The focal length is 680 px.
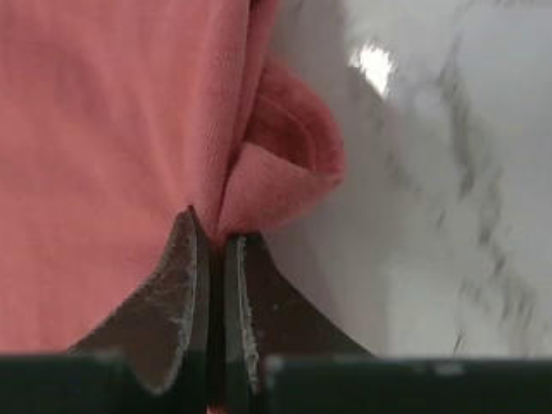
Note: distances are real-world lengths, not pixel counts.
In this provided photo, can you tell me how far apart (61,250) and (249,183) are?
0.231 ft

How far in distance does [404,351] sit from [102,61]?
0.325 ft

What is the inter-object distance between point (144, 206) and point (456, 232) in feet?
0.24

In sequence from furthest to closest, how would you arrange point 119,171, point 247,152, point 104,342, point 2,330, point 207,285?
1. point 2,330
2. point 119,171
3. point 247,152
4. point 207,285
5. point 104,342

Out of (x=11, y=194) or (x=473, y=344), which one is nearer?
(x=473, y=344)

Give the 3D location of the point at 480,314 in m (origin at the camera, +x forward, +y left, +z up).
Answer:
(0.149, -0.043, -0.023)

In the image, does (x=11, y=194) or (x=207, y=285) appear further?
(x=11, y=194)

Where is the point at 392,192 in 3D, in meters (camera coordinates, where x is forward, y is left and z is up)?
(0.150, -0.025, 0.003)

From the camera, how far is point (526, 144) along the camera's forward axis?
13.4 centimetres

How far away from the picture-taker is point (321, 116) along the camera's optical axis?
14.4 cm

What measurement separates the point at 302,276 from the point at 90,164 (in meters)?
0.06

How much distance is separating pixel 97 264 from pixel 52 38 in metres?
0.06

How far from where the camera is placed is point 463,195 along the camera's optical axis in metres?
0.14

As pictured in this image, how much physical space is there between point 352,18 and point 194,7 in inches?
1.36

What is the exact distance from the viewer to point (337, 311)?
0.17 meters

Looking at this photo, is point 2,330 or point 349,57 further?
point 2,330

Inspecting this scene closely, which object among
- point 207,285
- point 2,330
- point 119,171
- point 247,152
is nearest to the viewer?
point 207,285

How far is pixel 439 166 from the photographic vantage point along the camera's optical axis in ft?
0.47

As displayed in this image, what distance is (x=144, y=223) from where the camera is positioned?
0.17 m

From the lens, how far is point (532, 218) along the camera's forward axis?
0.14 metres

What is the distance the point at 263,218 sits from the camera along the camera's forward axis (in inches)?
5.41

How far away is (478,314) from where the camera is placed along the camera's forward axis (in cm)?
14.9

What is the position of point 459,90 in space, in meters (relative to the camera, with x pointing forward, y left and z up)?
(0.137, -0.037, 0.024)
